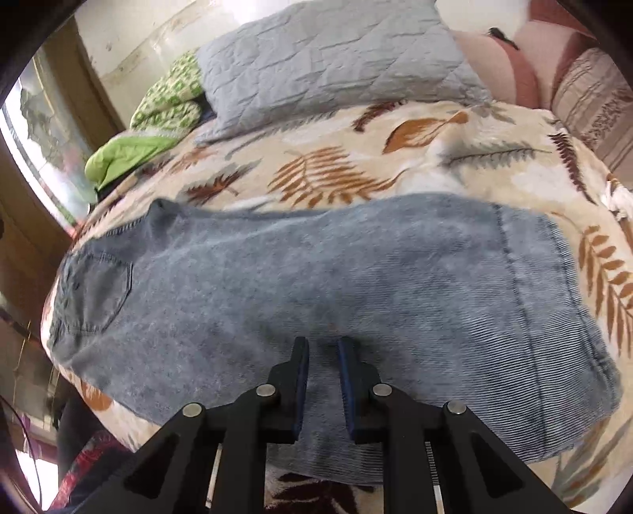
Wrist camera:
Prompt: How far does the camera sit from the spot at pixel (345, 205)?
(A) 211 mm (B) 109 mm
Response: (A)

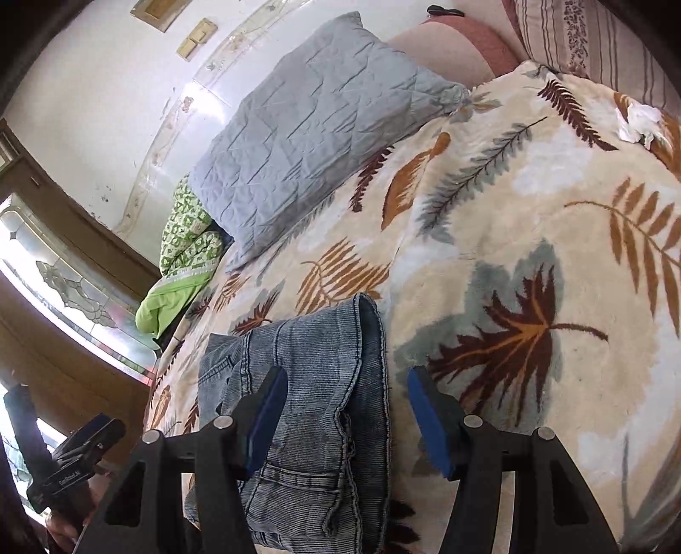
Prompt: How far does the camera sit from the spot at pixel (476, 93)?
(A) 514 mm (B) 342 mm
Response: (B)

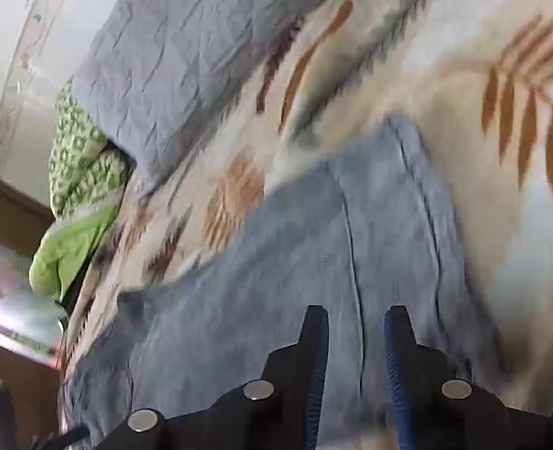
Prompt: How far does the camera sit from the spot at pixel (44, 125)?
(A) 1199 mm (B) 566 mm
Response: (A)

